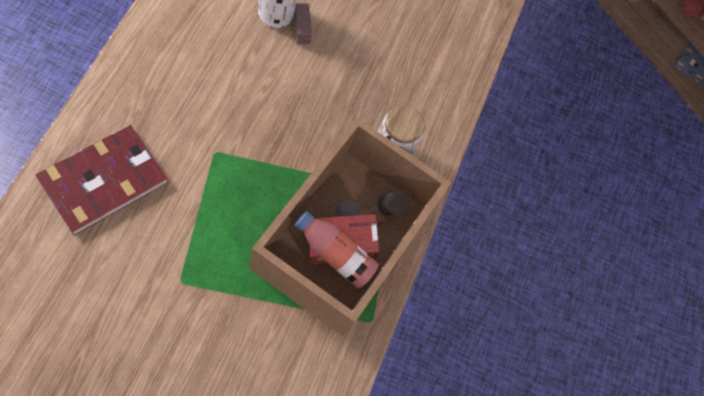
Input: What distance separates the bottle at (338, 250) from the camera? Give it in feet. No need to be exact.
Output: 4 ft
Input: What's the depth of the cylinder at (392, 203) in this frame? Give it in feet. No need to be exact.
Output: 4 ft
Input: Find the distance between point (304, 359) and point (633, 11). Give it in feet. No need to be exact.
Output: 6 ft
Input: From this vantage point, how far off is the ball at (347, 209)? Give it in feet. No need to be exact.
Output: 4 ft
Input: Which sits closer to the camera, point (633, 11) or the book at (101, 179), in this frame?
Output: the book at (101, 179)
Input: From the camera's point of view, is point (562, 335) or point (364, 271) farther away?
Output: point (562, 335)
Input: Range to point (619, 27)? Give it in feet. No need to be exact.
Output: 8 ft
Input: Estimate depth: point (299, 31). Give it in feet. No need to be exact.
Output: 5 ft
